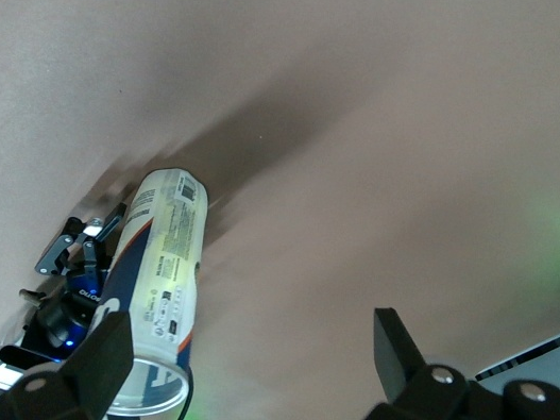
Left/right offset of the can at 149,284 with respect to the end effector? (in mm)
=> 85mm to the left
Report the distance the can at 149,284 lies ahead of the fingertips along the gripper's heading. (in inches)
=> ~5.4in
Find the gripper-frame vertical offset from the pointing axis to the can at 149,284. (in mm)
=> 43mm down
